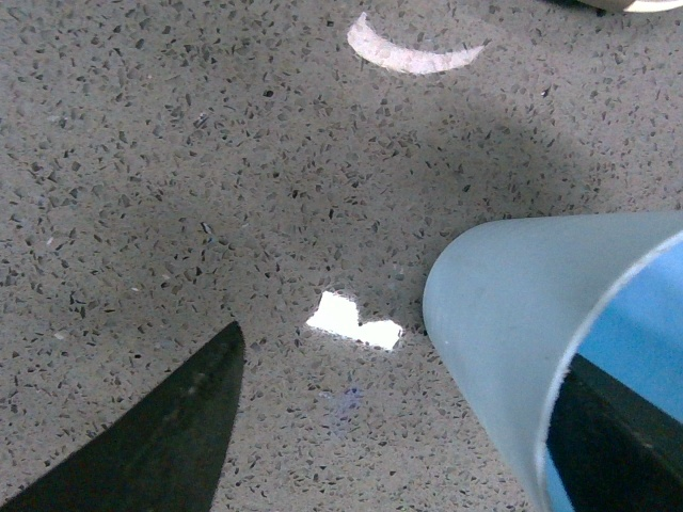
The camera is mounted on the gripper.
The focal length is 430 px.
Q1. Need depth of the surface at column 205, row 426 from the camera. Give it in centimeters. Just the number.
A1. 7.8

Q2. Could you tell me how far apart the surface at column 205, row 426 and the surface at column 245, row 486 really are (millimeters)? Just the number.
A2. 85

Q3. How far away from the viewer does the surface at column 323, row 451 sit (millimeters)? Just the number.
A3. 152

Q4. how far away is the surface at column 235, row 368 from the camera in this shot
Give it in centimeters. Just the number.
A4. 9.4

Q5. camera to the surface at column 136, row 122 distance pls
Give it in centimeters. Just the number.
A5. 12.3

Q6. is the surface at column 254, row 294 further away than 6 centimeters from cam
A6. Yep

